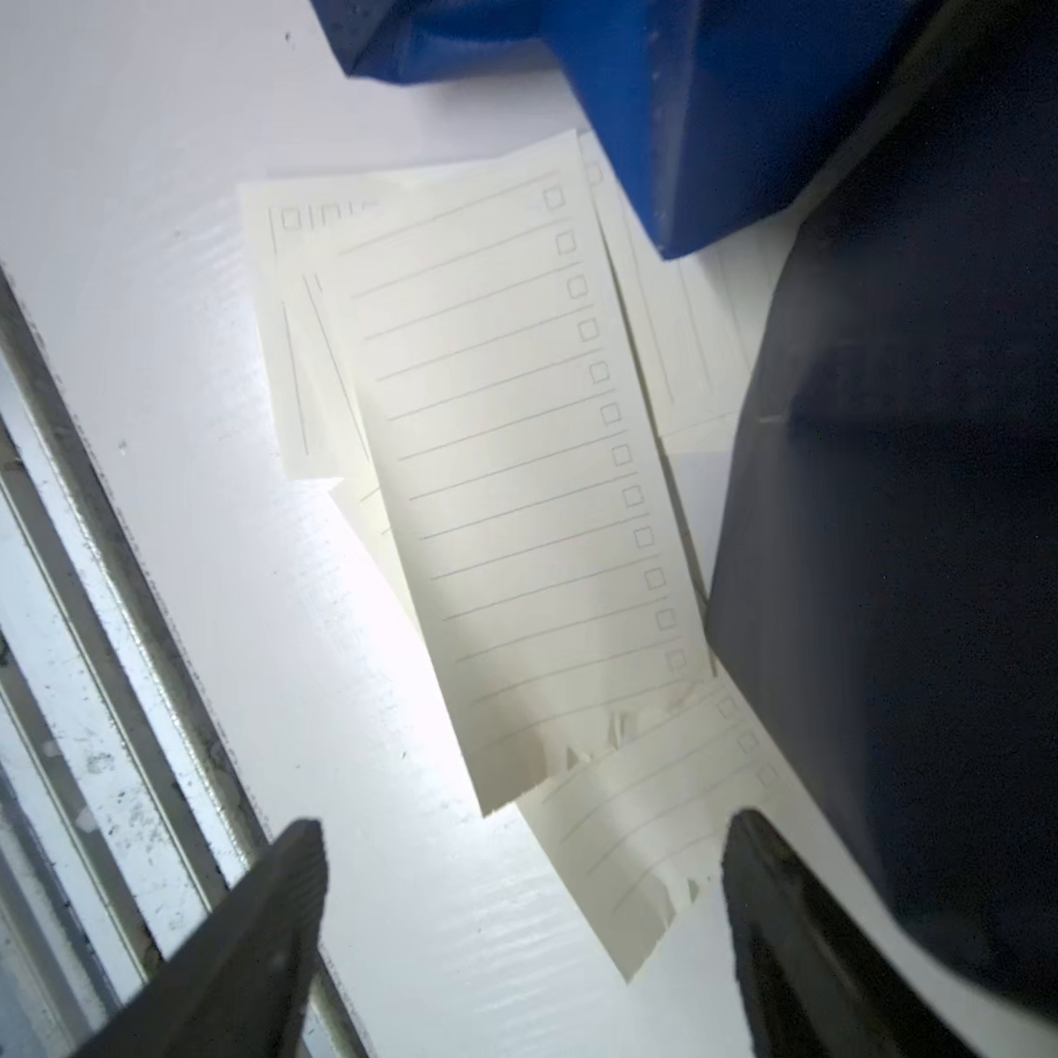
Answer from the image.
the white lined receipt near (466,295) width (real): 0.073 m
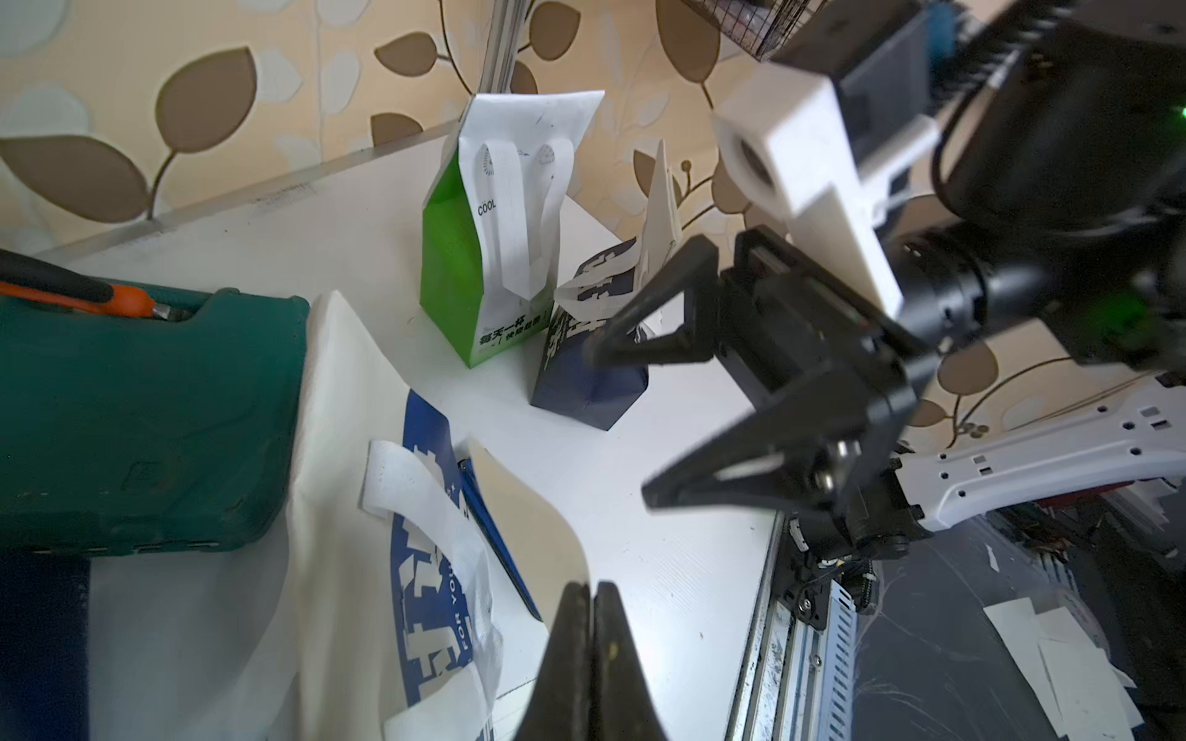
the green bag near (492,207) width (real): 0.122 m
